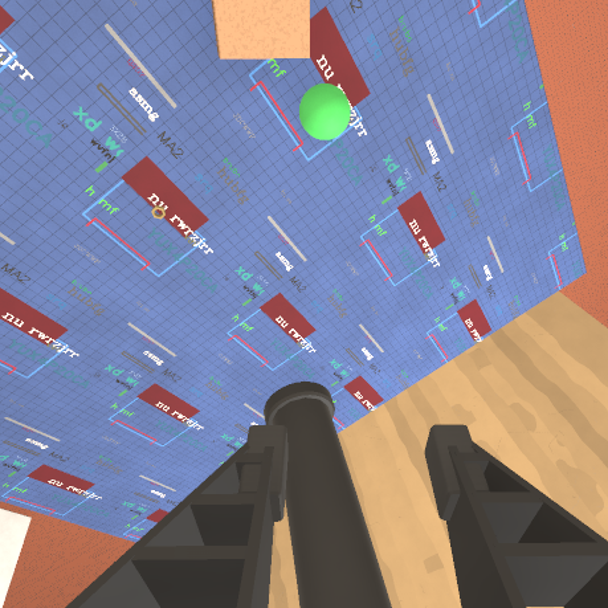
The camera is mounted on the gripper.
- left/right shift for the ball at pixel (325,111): left 0.6 cm
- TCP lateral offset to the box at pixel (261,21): left 4.7 cm
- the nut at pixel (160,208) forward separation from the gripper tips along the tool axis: 26.0 cm
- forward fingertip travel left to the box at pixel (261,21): 25.9 cm
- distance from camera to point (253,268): 40.0 cm
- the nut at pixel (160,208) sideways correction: left 14.3 cm
